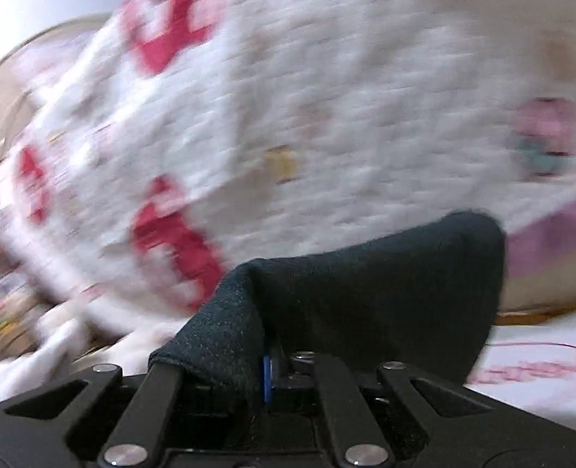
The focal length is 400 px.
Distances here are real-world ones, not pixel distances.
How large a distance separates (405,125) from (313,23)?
129mm

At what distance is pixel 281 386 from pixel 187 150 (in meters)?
0.443

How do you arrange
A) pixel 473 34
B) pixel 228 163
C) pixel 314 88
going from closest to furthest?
1. pixel 473 34
2. pixel 314 88
3. pixel 228 163

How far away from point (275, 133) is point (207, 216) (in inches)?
6.36

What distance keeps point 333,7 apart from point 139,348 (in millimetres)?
541

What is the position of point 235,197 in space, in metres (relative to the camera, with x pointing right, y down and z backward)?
(-0.065, -0.045, -0.508)

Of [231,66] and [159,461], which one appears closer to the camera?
[159,461]

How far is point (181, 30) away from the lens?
399 millimetres

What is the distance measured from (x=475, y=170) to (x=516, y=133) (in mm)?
55

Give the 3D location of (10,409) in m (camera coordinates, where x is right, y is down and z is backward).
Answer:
(-0.053, 0.035, -0.061)

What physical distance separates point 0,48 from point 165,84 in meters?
1.194

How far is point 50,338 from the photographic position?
1.769ft

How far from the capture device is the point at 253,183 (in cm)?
48.5

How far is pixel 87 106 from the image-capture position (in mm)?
552

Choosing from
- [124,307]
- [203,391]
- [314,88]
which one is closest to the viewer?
[203,391]

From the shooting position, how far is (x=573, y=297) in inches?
13.68

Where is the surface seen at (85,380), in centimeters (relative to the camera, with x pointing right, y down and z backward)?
(-4.4, 3.2, -7.8)

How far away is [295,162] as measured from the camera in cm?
44.9

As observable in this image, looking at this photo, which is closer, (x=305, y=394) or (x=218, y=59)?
(x=305, y=394)

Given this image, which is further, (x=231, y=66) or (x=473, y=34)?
(x=231, y=66)

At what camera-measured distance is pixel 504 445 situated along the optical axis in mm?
56

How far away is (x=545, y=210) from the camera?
1.077 ft

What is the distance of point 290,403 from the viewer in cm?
9.4
